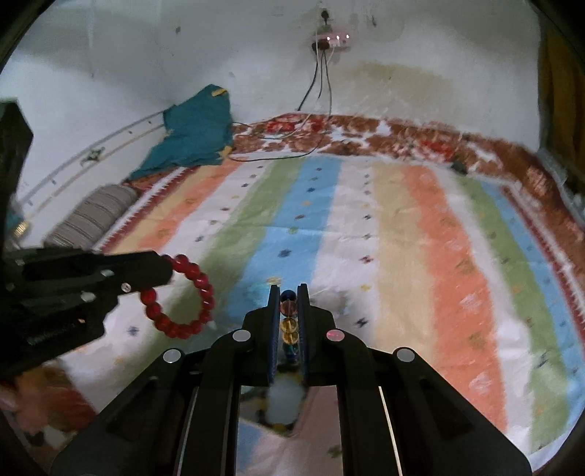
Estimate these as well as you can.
lens-to-spot at pixel (316,269) distance	0.354 m
the spot at pixel (254,402) z distance from camera	0.203 m
the spot at pixel (127,109) camera depth	0.768 m
farther one between the spot at pixel (159,109) and the spot at pixel (201,245)	the spot at pixel (159,109)
camera-nearest of the spot at pixel (449,272) and the spot at pixel (422,353)	the spot at pixel (422,353)
